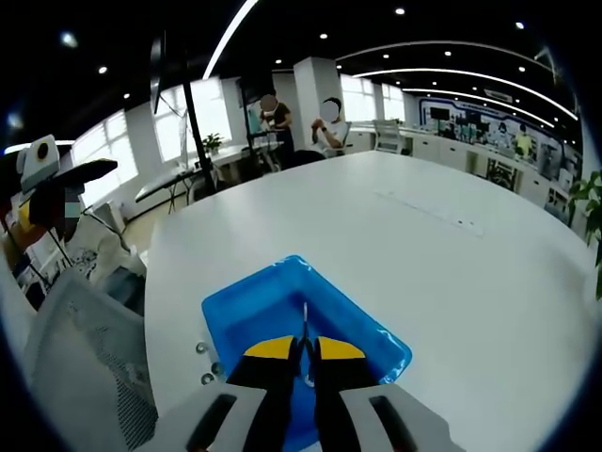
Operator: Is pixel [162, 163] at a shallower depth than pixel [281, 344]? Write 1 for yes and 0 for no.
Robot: 0
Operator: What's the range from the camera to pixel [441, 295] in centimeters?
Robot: 20.5cm.
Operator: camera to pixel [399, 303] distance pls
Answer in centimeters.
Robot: 21.1cm.
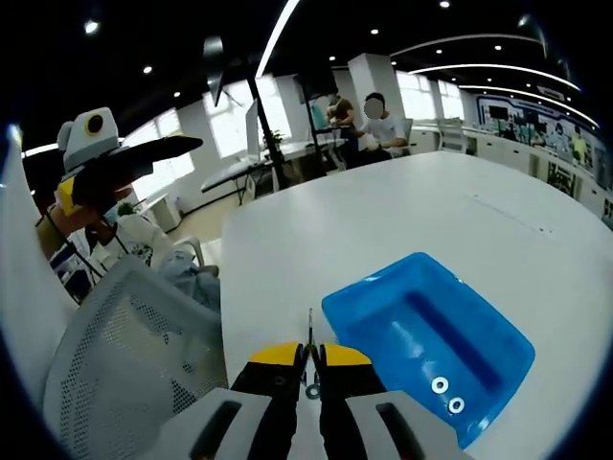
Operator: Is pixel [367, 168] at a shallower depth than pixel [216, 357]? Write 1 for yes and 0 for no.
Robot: 0
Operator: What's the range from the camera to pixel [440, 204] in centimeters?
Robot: 37.2cm.
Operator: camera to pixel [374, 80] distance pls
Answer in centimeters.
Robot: 258.7cm.
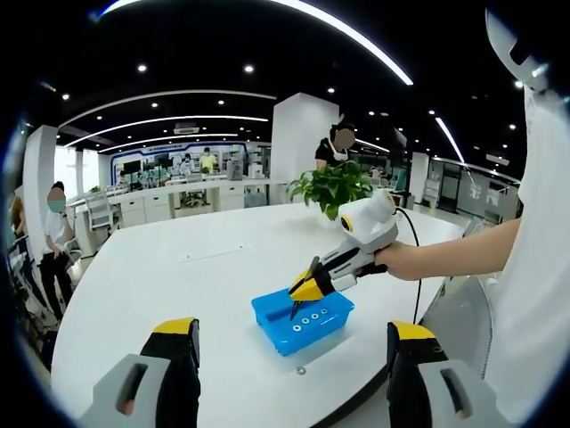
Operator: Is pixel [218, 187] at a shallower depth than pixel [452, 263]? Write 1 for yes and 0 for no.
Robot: 0
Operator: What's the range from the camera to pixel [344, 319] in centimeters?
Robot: 33.5cm.
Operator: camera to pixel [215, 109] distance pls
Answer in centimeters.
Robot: 368.5cm.
